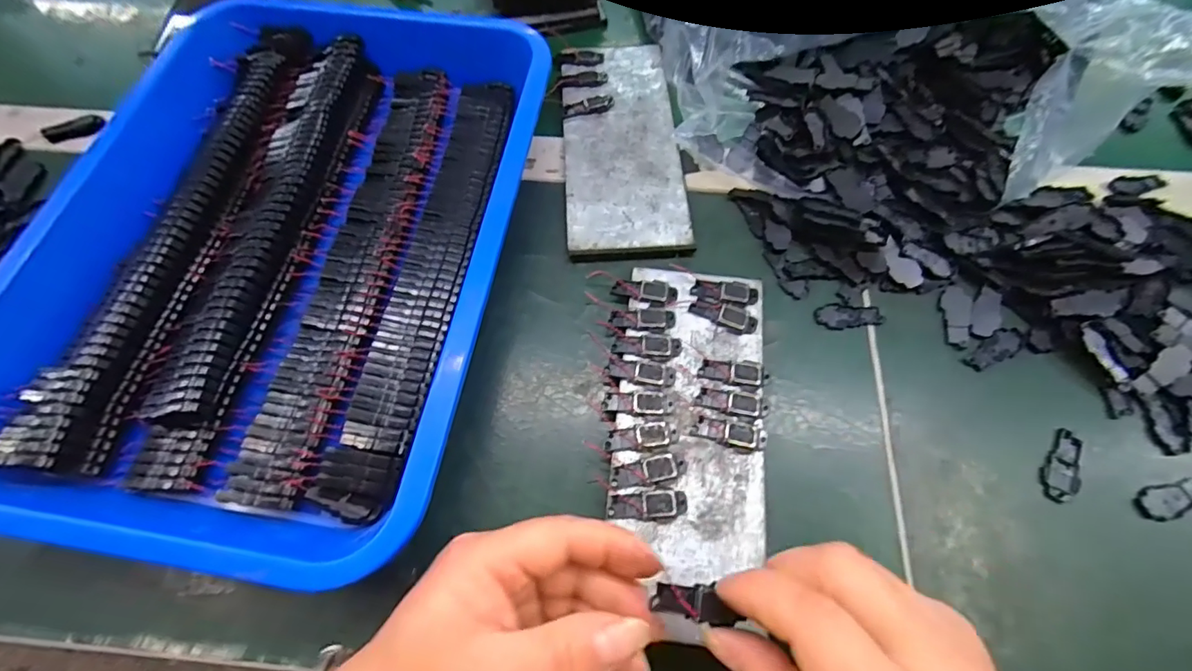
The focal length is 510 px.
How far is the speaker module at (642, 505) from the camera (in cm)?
25.3
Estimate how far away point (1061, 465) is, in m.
0.268
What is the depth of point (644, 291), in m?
0.304
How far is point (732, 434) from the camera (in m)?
0.268
